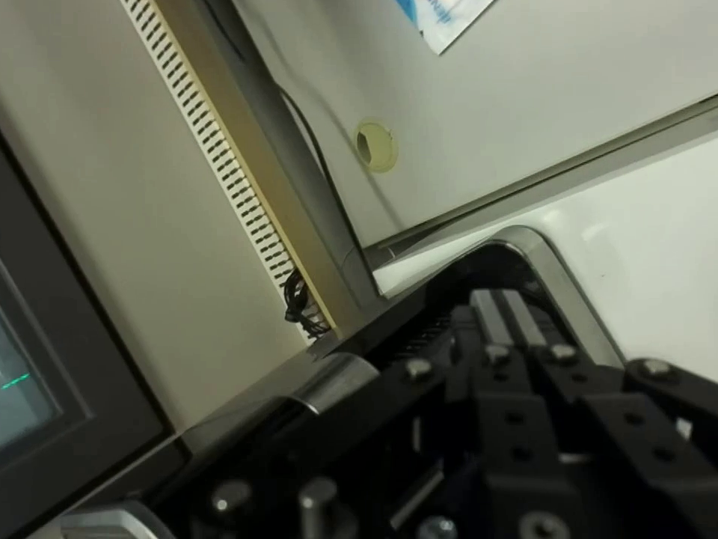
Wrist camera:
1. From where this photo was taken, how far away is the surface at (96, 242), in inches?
24.0 inches.
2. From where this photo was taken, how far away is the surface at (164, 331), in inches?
24.6 inches.
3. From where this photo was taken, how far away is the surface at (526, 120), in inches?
21.6 inches.
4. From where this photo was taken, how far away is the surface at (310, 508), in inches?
3.4 inches.
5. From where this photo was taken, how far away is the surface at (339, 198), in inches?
29.7 inches.
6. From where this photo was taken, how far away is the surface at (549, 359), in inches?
4.9 inches.
